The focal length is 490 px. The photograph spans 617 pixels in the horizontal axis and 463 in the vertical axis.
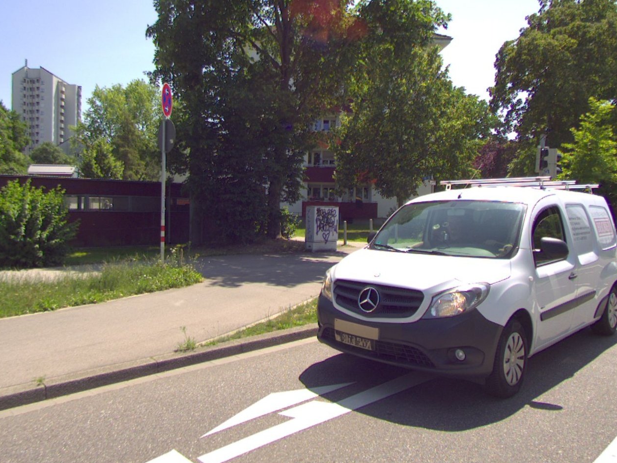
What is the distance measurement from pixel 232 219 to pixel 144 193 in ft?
12.9

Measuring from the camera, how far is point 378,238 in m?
5.59

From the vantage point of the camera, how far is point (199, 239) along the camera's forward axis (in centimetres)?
1666

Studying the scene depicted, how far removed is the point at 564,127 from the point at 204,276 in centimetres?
3057

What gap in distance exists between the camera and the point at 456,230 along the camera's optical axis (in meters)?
6.05

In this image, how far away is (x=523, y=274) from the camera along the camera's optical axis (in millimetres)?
4351

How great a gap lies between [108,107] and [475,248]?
6500cm

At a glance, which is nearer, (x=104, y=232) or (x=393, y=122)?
(x=104, y=232)

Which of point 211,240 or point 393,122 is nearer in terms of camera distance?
point 211,240

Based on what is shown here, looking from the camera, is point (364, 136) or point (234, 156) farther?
point (364, 136)

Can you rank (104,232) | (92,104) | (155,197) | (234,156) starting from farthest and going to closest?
(92,104) → (155,197) → (104,232) → (234,156)

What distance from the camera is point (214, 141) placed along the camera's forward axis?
50.3 feet

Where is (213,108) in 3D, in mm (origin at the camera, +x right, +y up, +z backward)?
(-2630, 3279, -13197)

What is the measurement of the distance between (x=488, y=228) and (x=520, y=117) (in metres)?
28.3

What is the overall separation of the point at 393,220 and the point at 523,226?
1373 millimetres

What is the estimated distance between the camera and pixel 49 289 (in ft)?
22.5

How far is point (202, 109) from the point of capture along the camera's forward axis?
13195 mm

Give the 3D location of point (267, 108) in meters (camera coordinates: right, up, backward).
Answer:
(-1.32, 3.77, -15.33)

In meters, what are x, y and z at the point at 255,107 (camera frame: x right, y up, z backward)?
(-1.57, 3.50, -14.12)

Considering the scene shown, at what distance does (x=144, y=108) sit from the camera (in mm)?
61684

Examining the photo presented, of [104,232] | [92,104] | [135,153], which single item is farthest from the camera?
[92,104]

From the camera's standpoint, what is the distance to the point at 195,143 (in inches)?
574

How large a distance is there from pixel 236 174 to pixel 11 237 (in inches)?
269
